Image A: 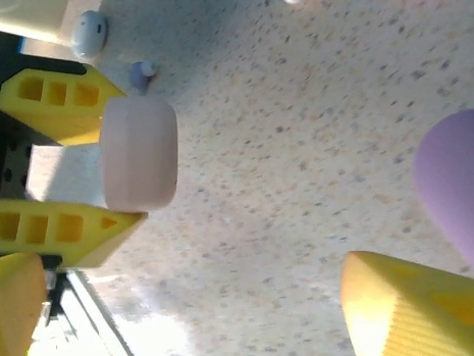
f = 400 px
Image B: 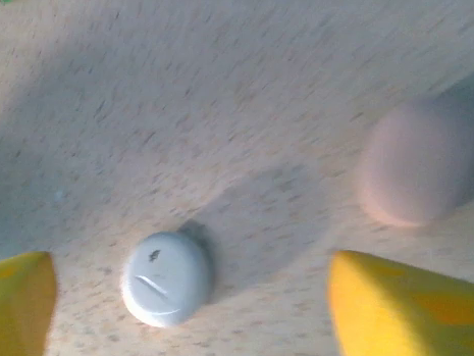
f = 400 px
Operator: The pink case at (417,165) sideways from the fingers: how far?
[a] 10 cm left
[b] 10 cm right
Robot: b
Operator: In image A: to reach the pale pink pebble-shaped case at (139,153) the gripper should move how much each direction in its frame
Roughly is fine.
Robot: 2 cm left, 0 cm up and 5 cm forward
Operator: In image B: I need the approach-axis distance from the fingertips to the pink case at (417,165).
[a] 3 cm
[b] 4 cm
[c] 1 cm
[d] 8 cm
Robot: d
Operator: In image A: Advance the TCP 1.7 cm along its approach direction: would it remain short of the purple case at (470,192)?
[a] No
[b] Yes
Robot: b
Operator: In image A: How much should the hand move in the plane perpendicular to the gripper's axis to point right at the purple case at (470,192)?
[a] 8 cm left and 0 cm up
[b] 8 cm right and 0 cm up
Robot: b
